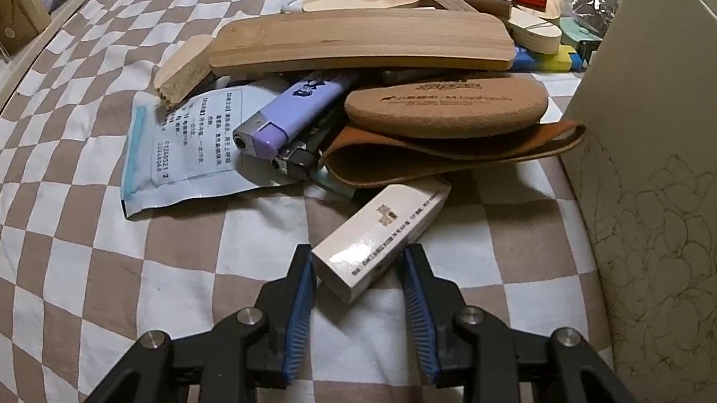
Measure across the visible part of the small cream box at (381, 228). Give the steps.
True size ≈ 2.0 cm
Edges: (362, 208), (401, 249)
Size in pixels = √((401 - 362)² + (249 - 208)²) = 57 px
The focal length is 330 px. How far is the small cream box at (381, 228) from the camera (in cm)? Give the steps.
Depth = focal length · true size / size in pixels = 330 · 2.0 / 57 = 11.6 cm
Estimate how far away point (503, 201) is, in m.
0.138
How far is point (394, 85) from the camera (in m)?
0.159
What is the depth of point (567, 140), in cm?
11.6
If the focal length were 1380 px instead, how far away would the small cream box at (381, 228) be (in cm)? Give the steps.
Depth = focal length · true size / size in pixels = 1380 · 2.0 / 57 = 48.4 cm
